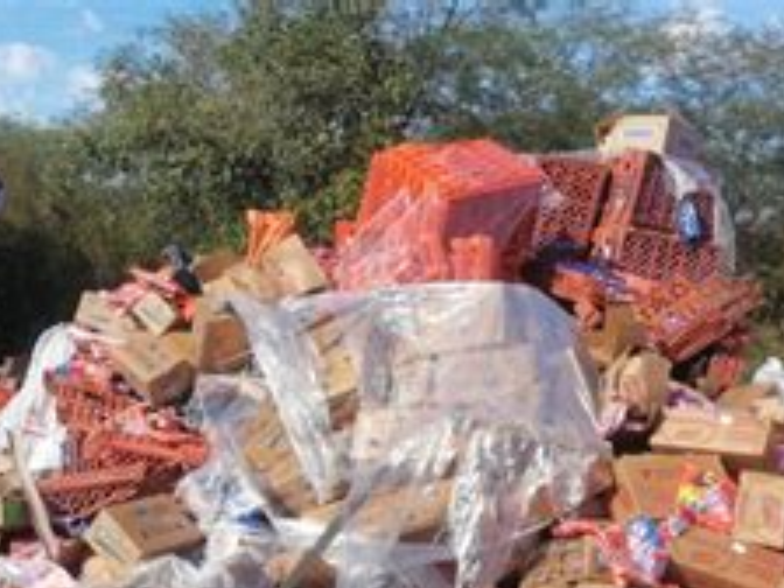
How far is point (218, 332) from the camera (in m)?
7.047
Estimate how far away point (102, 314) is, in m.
7.770
